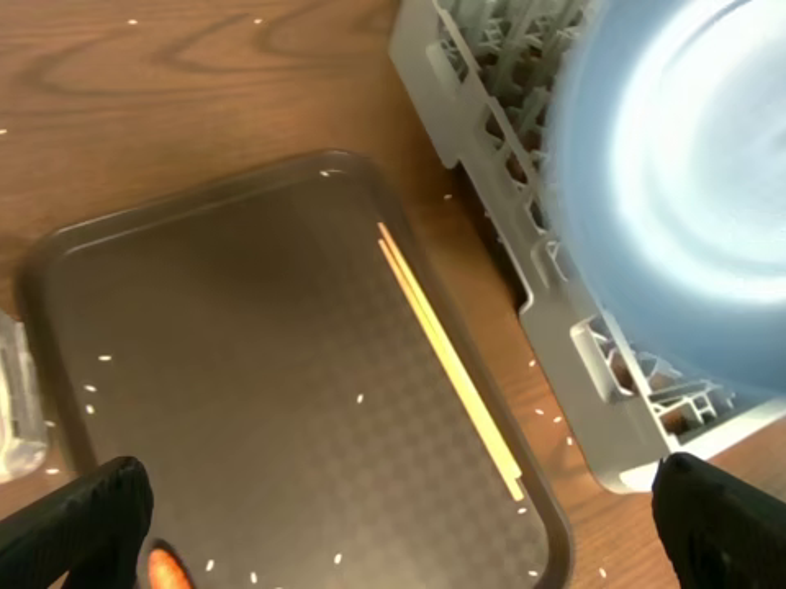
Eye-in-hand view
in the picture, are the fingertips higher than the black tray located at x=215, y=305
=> No.
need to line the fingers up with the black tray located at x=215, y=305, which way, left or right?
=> left
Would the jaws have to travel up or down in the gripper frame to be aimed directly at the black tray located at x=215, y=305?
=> You'd move down.
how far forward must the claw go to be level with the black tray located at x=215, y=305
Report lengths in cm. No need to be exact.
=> Around 30 centimeters to go.
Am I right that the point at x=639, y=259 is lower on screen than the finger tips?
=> No.
